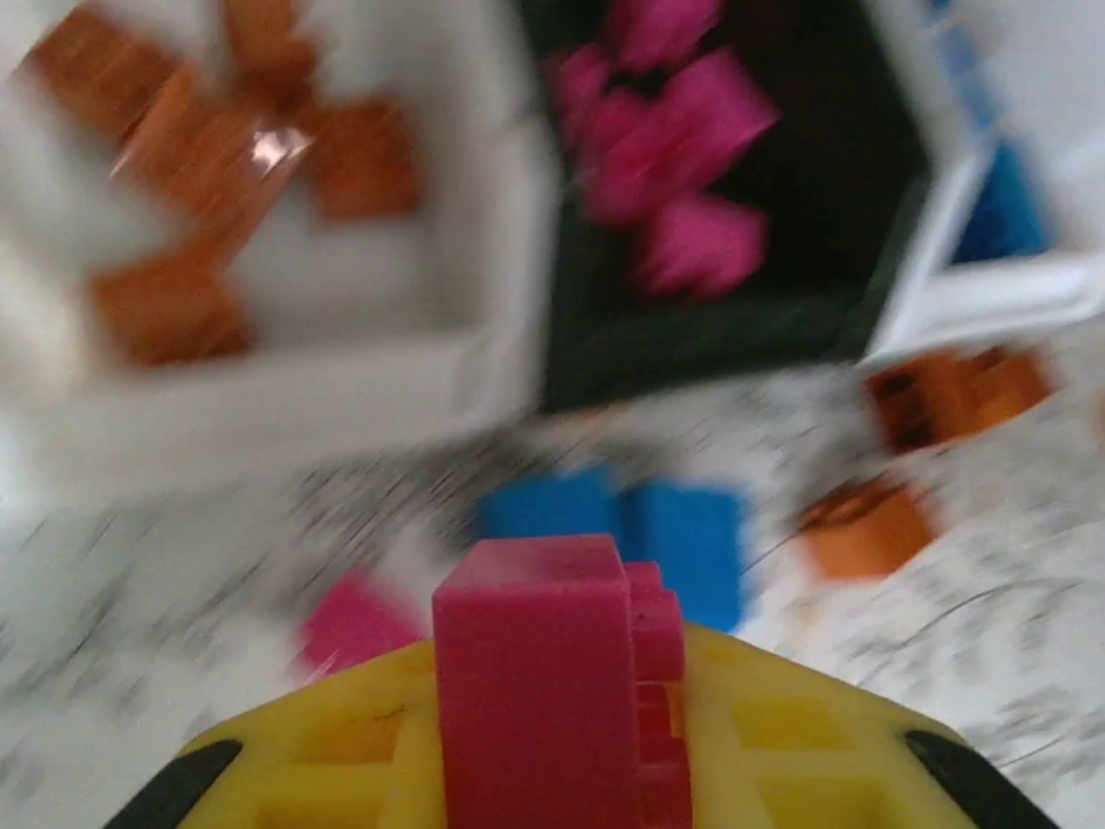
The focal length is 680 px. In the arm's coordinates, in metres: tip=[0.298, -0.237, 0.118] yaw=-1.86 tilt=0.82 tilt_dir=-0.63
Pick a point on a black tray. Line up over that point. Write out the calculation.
Black tray: pixel (689, 337)
Going straight down, the gripper lands at: (448, 647)
Gap right in the picture: about 0.057 m
Gap up in the picture: about 0.082 m
Picture right, in the arm's axes = (cos(yaw), sin(yaw)) = (cos(-1.86), sin(-1.86)) = (-0.285, -0.958)
Picture up, in the arm's axes = (-sin(yaw), cos(yaw)) = (0.958, -0.285)
Move = gap right * picture right + gap up * picture up = 0.057 * (-0.285, -0.958) + 0.082 * (0.958, -0.285) = (0.062, -0.078) m
New position = tip + move = (0.298, -0.237) + (0.062, -0.078) = (0.360, -0.315) m
Length of the move = sqrt(0.062^2 + (-0.078)^2) = 0.100 m
Lined up before moving (within 0.02 m)? 0.100 >= 0.02, so no
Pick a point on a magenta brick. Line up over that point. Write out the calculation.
Magenta brick: pixel (537, 655)
Going straight down, the gripper lands at: (448, 647)
Gap right in the picture: about -0.014 m, after correcting for the viewing angle (in raw pixels, the point is right of the landing spot)
Gap up in the picture: about 0.002 m
Picture right, in the arm's axes = (cos(yaw), sin(yaw)) = (cos(-1.86), sin(-1.86)) = (-0.285, -0.958)
Picture up, in the arm's axes = (-sin(yaw), cos(yaw)) = (0.958, -0.285)
Move = gap right * picture right + gap up * picture up = -0.014 * (-0.285, -0.958) + 0.002 * (0.958, -0.285) = (0.006, 0.013) m
New position = tip + move = (0.298, -0.237) + (0.006, 0.013) = (0.304, -0.224) m
Length of the move = sqrt(0.006^2 + 0.013^2) = 0.014 m
Lined up before moving (within 0.02 m)? 0.014 < 0.02, so yes
